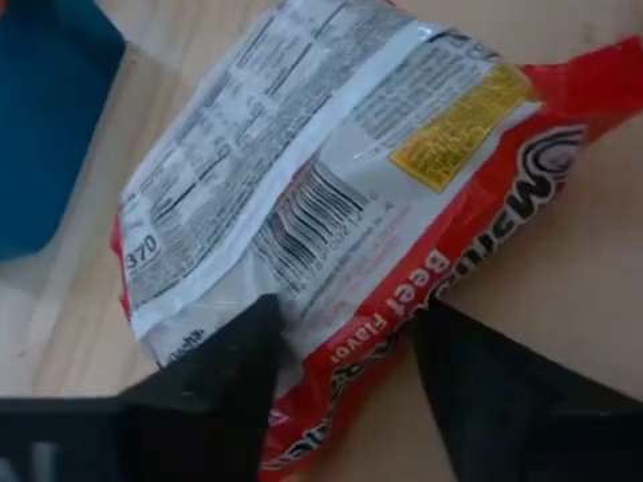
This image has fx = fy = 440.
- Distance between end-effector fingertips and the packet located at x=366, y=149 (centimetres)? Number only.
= 4.5
